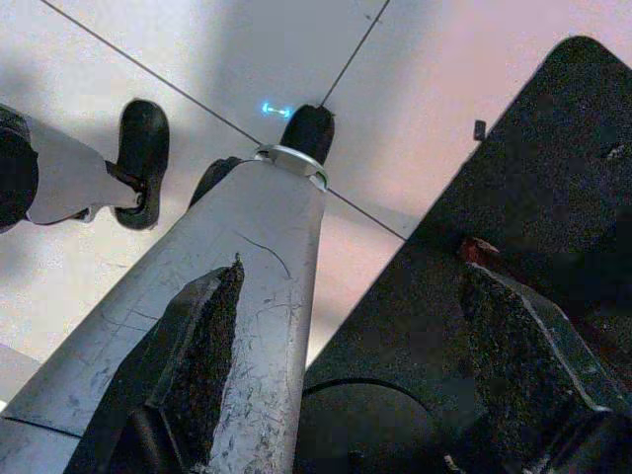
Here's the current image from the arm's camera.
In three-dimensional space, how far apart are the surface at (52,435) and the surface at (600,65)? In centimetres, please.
73.2
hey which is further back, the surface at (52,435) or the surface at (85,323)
surface at (85,323)
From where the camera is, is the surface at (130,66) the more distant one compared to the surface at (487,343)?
yes
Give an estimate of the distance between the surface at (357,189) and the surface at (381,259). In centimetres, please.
12.8
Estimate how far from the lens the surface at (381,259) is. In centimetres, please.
67.2
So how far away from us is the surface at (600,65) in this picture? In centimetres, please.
57.6
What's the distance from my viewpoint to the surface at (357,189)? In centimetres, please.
63.1
